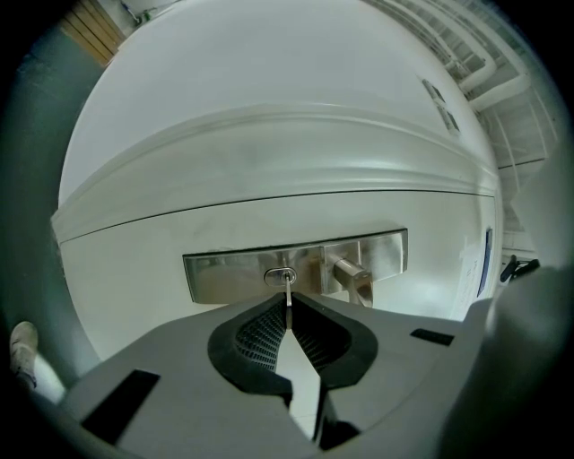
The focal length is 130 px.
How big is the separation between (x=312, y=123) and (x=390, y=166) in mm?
125

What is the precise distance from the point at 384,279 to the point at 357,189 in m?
0.14

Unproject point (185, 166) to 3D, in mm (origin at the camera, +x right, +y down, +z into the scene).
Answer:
(-124, -76, 136)

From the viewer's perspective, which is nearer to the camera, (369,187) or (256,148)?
(256,148)

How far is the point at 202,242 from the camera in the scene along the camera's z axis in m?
0.15

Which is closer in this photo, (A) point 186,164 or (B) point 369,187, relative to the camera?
(A) point 186,164

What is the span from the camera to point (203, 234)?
0.15 m

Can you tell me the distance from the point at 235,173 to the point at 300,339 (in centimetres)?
17.7

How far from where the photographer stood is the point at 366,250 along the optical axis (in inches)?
6.32

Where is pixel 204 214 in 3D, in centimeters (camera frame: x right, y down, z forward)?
(-9.7, -1.6, 14.6)

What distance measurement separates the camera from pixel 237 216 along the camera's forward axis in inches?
5.87

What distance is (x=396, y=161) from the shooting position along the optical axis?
6.09 inches

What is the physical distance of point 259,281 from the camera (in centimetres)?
15.2

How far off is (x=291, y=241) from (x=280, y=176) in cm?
7.6

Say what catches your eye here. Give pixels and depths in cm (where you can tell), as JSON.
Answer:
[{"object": "door handle", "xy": [354, 278], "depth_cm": 10.9}, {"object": "steel lock plate", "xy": [224, 274], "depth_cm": 14.9}, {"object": "slim metal key", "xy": [288, 293]}]

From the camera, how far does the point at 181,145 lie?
0.430ft

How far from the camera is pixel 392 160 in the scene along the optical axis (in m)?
0.15
